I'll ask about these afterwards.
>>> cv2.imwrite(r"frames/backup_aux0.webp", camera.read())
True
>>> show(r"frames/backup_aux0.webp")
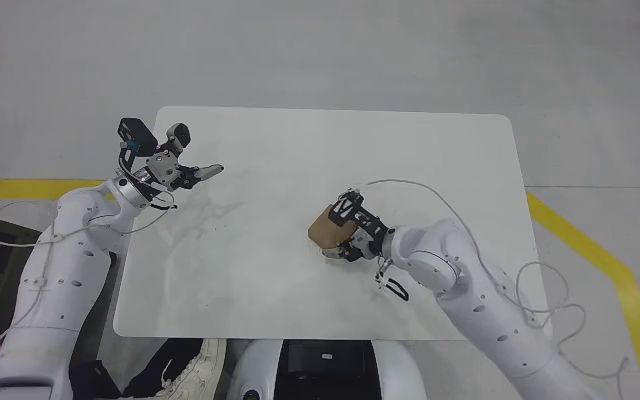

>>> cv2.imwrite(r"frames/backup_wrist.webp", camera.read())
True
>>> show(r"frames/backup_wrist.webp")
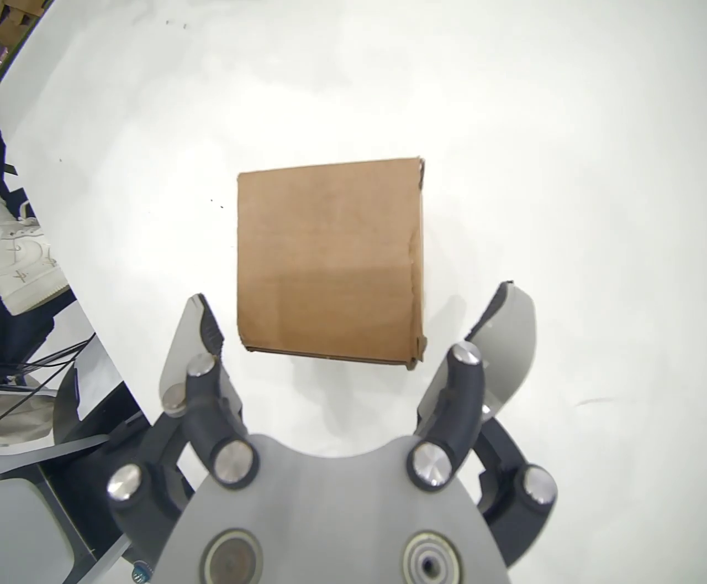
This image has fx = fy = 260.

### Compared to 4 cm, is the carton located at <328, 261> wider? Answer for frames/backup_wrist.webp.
yes

